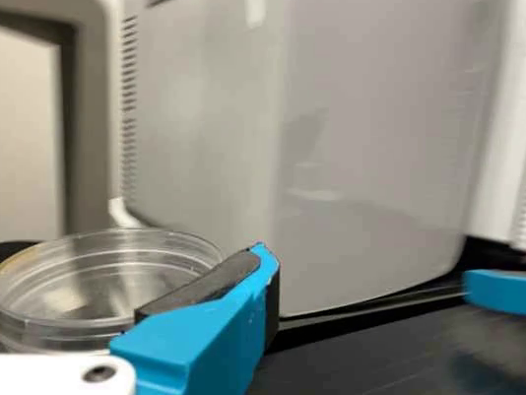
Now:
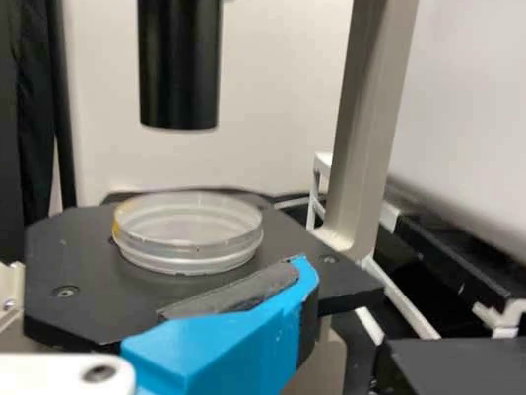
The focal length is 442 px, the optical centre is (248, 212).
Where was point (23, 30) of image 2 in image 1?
out of view
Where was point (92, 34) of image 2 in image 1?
out of view
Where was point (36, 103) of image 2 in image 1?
out of view
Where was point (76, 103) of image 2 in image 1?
out of view
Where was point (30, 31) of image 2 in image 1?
out of view
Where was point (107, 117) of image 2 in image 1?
out of view
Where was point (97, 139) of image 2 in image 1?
out of view
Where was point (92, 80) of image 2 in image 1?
out of view
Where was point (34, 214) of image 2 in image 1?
out of view
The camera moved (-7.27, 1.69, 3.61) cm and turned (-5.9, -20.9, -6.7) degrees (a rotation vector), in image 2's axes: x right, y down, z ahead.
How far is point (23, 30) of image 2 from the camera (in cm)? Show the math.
In image 1: out of view, so can't triangulate
Depth by eye ≈ 85.0 cm
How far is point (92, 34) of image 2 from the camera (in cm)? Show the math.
In image 1: out of view, so can't triangulate
Depth by eye ≈ 90.2 cm
